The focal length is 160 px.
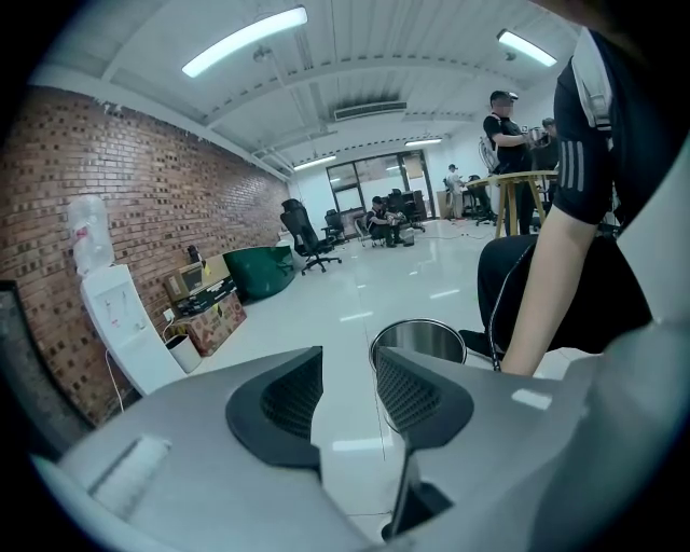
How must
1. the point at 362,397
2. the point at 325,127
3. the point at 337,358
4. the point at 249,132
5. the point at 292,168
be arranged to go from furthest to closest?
the point at 292,168, the point at 325,127, the point at 249,132, the point at 337,358, the point at 362,397

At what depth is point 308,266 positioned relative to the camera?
2.57m

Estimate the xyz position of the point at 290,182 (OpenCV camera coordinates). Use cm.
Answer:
(-174.0, -269.1, 442.4)

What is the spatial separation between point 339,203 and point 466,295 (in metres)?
4.41

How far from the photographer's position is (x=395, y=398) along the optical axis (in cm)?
9.2

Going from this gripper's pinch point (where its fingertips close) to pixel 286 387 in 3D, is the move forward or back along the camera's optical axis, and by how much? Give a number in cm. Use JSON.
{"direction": "back", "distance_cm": 3.7}

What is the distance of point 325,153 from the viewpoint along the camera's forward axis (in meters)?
3.86

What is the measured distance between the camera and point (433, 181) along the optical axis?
14.178 feet

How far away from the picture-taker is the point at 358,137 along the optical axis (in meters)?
3.34

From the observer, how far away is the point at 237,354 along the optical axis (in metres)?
0.94

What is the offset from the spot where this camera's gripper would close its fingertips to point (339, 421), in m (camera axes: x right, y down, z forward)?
(-0.041, 0.487, 0.356)

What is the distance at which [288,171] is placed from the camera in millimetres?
4196

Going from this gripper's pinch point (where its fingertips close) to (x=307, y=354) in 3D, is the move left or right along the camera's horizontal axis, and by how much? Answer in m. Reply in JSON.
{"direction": "left", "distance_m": 0.034}

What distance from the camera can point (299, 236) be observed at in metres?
2.26

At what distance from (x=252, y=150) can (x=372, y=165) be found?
325.3 cm

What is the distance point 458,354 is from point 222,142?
3509 millimetres

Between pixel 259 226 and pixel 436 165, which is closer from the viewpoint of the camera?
pixel 259 226

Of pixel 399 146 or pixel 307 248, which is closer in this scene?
pixel 307 248

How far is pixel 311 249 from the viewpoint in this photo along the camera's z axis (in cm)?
227.0

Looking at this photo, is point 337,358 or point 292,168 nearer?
point 337,358

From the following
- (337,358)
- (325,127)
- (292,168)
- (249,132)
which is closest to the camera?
(337,358)

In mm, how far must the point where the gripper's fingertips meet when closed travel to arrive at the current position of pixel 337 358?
776

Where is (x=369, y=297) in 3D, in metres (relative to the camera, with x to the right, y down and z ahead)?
(0.175, 0.211, 1.333)

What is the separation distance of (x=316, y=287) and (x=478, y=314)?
1.54m

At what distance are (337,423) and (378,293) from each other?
1.00 m

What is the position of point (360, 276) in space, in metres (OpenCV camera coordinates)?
(0.141, 0.056, 1.830)

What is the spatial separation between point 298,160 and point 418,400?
5.03m
